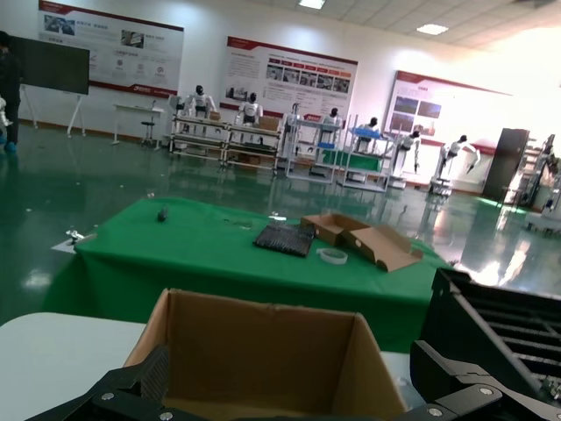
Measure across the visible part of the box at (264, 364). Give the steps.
True span ~ 23.7 cm
Edges: (135, 347), (391, 381)
Apparent span = sqrt((391 - 135)**2 + (381 - 347)**2) = 258 px
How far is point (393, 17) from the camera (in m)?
6.783
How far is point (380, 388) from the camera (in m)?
0.331
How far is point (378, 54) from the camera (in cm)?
751.3
